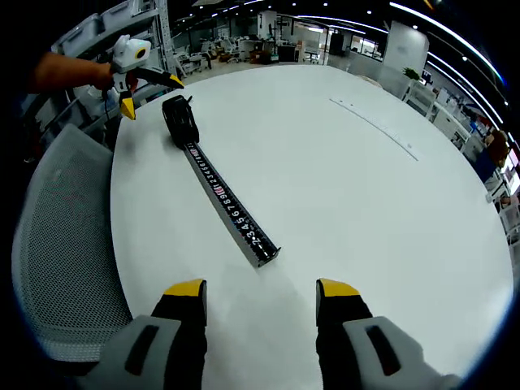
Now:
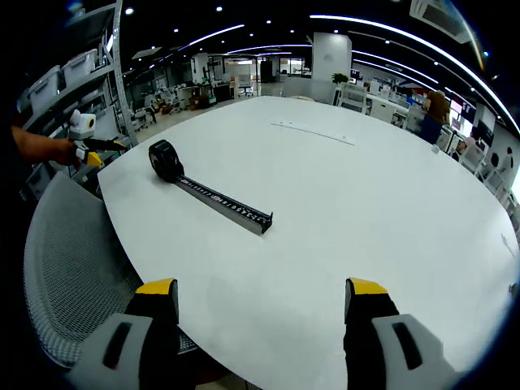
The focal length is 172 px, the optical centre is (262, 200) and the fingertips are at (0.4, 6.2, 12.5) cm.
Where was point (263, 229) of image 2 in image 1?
[261, 263]
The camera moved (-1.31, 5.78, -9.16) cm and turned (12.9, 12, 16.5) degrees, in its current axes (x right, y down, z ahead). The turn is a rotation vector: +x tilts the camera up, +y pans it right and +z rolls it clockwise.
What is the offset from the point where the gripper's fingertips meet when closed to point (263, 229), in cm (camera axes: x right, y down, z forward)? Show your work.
Match in image 1: (261, 263)
Lens distortion: small
With the camera's turn undone = (261, 263) rotated by (-12.9, -12, -16.5) degrees = (249, 315)
Disparity in y = 315 - 229 = 86 px
Pixels from centre = 315 - 200 = 115 px
Depth = (focal length * move down - pixels from centre * move ahead) / disparity = (172 * 5.78 - 115 * (-9.16)) / 86 = (994.16 - (-1053.4)) / 86 = 2047.56 / 86 = 23.8 cm
Right of the camera = (x - centre x) * depth / focal length = (263 - 262) * 23.8 / 172 = 0.1 cm
Down from the camera = (y - centre y) * depth / focal length = (229 - 200) * 23.8 / 172 = 4.0 cm
Offset = (right, down, depth) - fingertips = (0.1, 4.0, 23.8) - (0.4, 6.2, 12.5) = (-0.3, -2.2, 11.3) cm
Would closing now pinch that exact spot? no
